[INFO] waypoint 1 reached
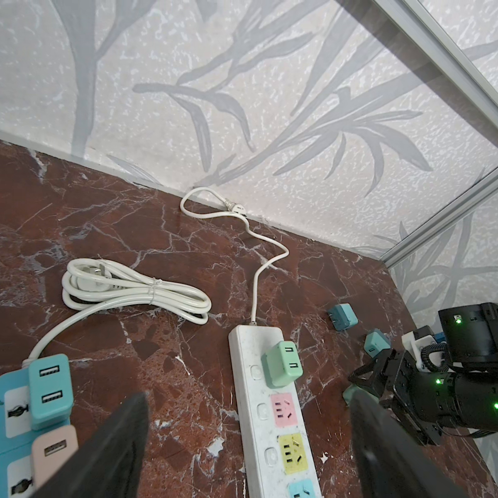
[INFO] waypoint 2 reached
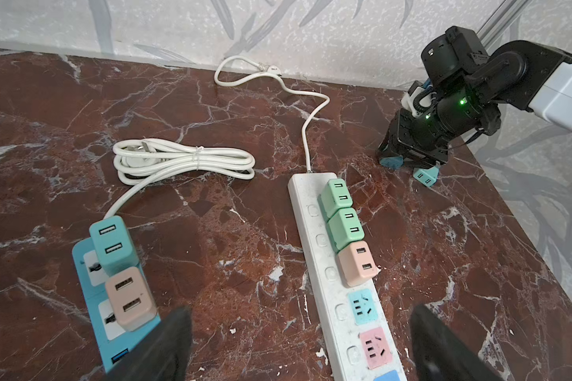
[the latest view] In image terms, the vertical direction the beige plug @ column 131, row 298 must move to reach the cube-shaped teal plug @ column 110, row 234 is up.
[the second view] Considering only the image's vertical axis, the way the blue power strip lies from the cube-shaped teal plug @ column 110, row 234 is down.
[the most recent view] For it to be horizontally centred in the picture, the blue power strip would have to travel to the right.
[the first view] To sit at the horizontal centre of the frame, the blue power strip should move right.
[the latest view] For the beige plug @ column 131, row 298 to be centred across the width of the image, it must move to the right.
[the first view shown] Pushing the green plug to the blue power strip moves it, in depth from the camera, closer
